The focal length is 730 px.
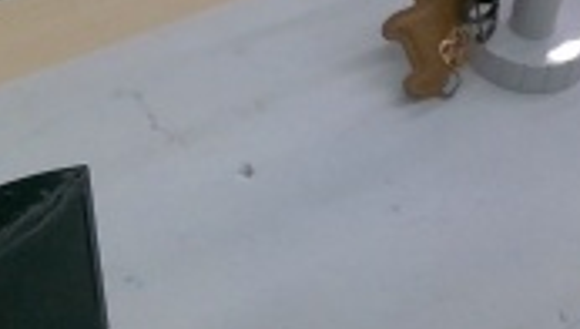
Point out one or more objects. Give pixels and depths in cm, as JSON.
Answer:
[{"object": "brown charm", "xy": [430, 35], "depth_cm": 29.5}]

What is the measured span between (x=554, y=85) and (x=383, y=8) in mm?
87

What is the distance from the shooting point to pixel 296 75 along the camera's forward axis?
31.3 cm

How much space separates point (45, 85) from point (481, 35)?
7.23 inches

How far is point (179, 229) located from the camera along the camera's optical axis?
0.271 m

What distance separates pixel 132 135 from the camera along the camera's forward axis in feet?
0.980

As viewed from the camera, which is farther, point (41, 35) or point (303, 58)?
point (41, 35)

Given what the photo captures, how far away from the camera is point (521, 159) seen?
10.99 inches

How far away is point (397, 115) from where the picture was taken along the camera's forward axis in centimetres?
29.6

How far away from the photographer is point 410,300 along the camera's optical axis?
0.811 ft

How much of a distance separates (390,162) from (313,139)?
0.107 ft

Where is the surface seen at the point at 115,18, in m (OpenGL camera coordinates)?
(-0.083, 0.071, -0.364)

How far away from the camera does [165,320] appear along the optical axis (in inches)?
9.84

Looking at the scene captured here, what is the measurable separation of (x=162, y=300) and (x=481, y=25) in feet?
0.551

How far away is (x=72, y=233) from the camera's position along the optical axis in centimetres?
8.4

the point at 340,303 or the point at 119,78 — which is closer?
the point at 340,303

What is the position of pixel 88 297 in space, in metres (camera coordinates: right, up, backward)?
(-0.023, -0.015, -0.088)

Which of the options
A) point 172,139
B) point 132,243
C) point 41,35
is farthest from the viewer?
point 41,35
